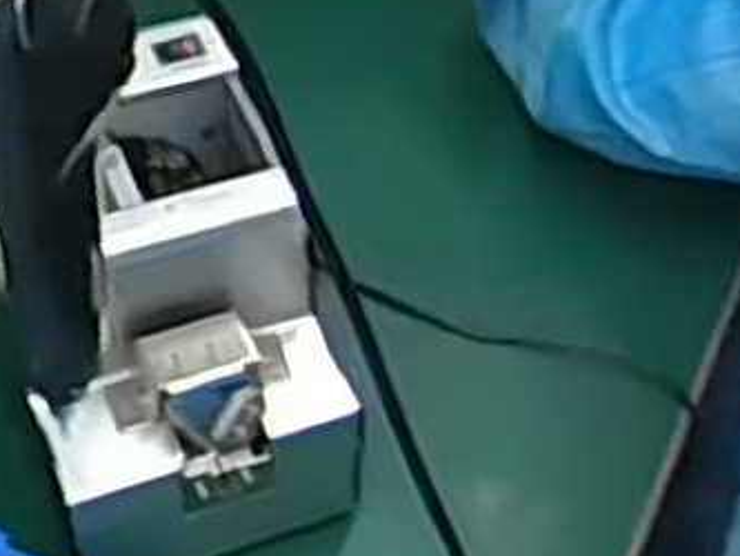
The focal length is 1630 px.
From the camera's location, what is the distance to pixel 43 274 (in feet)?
1.804

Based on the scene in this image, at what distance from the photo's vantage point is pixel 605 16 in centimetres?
83.1

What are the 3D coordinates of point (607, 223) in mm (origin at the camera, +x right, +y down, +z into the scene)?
(133, -30, 904)

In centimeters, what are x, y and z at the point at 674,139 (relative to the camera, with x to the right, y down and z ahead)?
(15.2, -6.9, 81.3)

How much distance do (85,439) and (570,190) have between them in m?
0.356

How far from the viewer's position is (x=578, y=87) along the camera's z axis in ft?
2.775

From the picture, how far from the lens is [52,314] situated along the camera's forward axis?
56.6 centimetres

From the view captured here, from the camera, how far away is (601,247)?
912mm

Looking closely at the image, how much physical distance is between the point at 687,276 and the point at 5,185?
1.572 ft

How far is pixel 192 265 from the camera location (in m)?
0.678

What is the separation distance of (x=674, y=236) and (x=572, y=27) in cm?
13.8

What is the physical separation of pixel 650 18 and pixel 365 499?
0.934ft

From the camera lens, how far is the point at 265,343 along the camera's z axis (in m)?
0.690

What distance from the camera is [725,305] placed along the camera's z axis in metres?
0.882

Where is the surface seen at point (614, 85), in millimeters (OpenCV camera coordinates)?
(125, -97, 829)

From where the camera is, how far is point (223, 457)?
2.185ft
